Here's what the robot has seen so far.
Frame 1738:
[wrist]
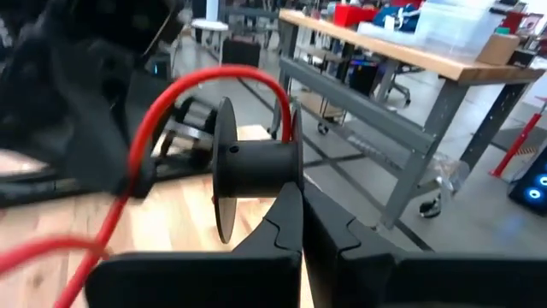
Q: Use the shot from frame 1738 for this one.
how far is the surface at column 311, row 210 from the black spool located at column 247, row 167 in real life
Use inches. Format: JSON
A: {"estimate_in": 2.0}
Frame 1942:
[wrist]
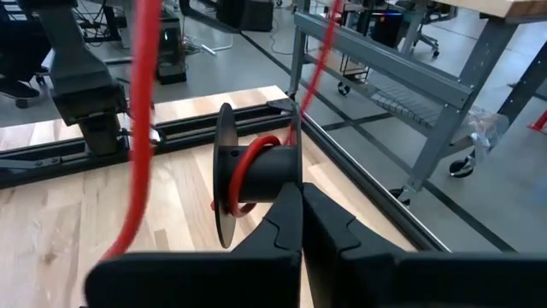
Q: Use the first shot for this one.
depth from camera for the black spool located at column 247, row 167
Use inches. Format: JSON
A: {"estimate_in": 5.0}
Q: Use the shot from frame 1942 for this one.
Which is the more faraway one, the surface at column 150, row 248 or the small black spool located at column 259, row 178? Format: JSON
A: {"estimate": "surface at column 150, row 248"}
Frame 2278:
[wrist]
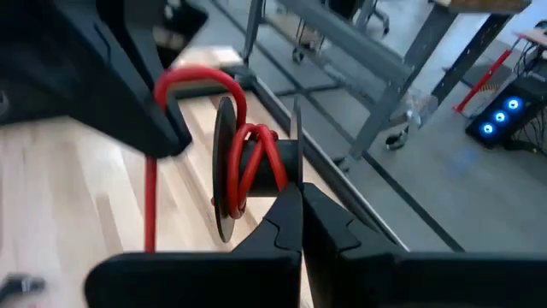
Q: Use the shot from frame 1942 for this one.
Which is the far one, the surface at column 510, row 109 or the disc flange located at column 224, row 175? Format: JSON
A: {"estimate": "surface at column 510, row 109"}
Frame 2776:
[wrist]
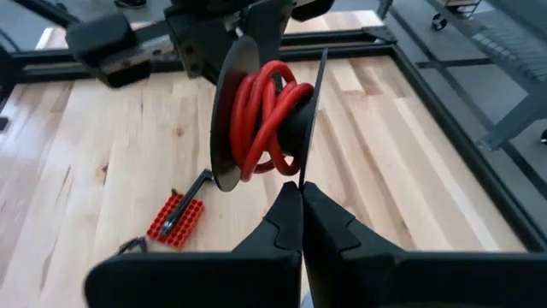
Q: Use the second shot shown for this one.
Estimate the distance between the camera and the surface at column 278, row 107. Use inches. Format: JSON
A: {"estimate_in": 23.8}
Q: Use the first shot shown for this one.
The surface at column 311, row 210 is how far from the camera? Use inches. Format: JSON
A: {"estimate_in": 3.2}
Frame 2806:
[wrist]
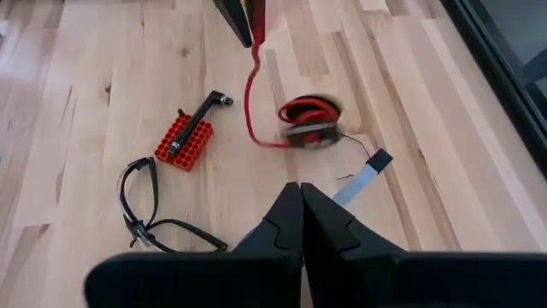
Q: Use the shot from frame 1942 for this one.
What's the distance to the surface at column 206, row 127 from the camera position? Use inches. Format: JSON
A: {"estimate_in": 21.9}
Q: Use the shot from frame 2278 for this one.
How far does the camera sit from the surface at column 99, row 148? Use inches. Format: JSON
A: {"estimate_in": 15.9}
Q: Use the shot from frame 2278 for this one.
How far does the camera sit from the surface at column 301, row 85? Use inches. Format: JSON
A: {"estimate_in": 87.4}
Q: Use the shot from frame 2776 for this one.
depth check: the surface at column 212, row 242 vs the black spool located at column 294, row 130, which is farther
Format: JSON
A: {"estimate": "surface at column 212, row 242"}
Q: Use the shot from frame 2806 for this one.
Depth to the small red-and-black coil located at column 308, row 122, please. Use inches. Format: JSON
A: {"estimate_in": 12.6}
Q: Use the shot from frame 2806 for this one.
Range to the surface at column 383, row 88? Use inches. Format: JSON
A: {"estimate_in": 15.5}
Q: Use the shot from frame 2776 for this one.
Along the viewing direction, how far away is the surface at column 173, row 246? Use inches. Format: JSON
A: {"estimate_in": 12.9}
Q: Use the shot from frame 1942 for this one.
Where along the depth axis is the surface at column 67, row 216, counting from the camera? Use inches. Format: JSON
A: {"estimate_in": 15.0}
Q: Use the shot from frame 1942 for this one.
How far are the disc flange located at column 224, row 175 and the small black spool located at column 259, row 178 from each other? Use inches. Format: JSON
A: {"estimate_in": 0.7}
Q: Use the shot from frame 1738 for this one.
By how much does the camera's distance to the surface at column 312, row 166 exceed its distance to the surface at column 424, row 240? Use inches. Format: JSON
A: {"estimate_in": 20.1}
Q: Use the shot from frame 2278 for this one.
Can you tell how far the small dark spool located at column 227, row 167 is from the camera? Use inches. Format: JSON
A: {"estimate_in": 4.9}
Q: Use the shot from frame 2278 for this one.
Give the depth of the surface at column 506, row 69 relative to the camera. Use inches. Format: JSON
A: {"estimate_in": 103.8}
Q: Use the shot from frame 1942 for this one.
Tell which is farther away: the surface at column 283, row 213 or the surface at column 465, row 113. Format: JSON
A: {"estimate": "surface at column 465, row 113"}
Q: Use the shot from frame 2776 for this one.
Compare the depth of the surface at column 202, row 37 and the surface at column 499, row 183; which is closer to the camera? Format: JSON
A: {"estimate": "surface at column 202, row 37"}
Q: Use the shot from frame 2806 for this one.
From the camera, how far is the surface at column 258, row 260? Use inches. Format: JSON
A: {"estimate_in": 1.3}
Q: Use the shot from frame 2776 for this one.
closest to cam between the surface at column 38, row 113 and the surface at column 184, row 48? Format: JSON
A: {"estimate": "surface at column 184, row 48"}
